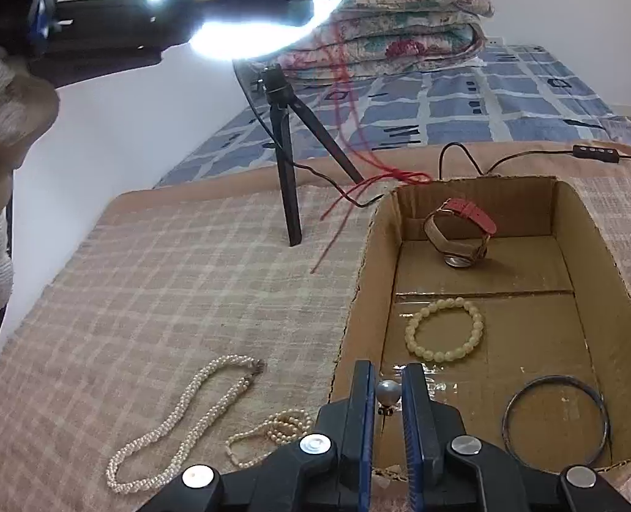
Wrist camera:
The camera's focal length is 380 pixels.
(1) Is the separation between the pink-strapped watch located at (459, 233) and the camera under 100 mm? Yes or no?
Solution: no
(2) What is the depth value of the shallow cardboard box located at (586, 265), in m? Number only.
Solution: 0.229
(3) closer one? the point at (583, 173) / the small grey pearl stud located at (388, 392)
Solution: small grey pearl stud located at (388, 392)
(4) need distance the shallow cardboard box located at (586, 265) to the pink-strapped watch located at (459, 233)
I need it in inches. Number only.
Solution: 5.1
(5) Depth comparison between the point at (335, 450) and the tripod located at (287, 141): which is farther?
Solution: tripod located at (287, 141)
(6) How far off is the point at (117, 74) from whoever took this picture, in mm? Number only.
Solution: 685
